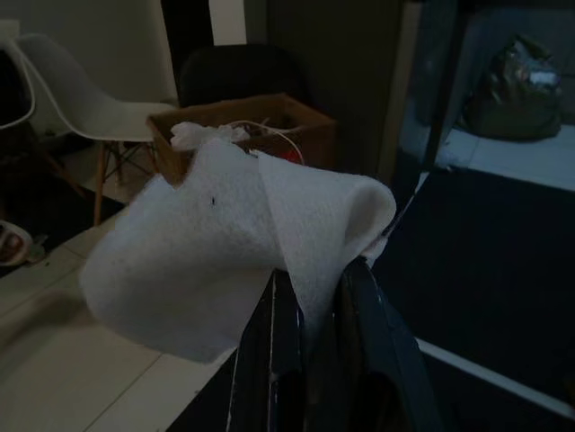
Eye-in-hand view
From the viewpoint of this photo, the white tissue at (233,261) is 0.088 m away.
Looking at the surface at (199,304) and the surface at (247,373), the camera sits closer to the surface at (247,373).
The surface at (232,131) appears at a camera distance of 0.988 m.
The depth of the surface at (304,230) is 0.080 m.
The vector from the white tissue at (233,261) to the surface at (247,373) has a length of 0.028 m.
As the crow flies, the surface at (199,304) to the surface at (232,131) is 0.921 m.
